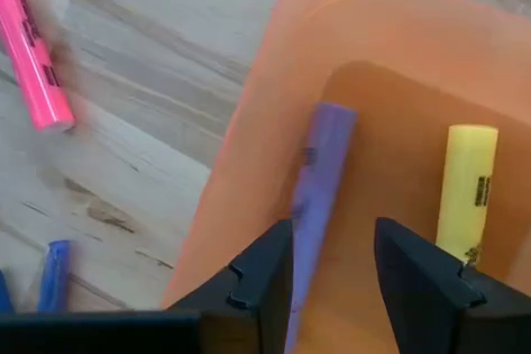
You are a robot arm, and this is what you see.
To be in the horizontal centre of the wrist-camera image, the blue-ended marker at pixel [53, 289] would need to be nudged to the right.
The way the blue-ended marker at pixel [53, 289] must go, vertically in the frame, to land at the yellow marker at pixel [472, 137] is up.
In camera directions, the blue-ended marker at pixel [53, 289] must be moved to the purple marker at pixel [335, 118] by 6 inches right, 3 inches up and 2 inches back.
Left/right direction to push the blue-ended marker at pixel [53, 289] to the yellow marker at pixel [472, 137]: right.
